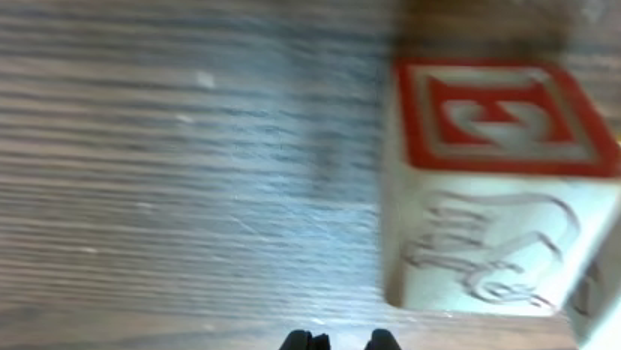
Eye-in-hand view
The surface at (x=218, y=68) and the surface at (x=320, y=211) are 39 millimetres apart.
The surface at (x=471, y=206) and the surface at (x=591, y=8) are 39 millimetres apart.
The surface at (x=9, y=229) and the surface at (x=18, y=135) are 32 millimetres apart.
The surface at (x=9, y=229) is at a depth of 120 millimetres.
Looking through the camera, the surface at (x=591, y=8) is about 75 millimetres away.
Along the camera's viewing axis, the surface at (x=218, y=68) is 87 millimetres out.
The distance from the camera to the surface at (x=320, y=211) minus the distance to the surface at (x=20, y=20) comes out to 26 millimetres.
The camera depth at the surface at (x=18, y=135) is 100 millimetres.
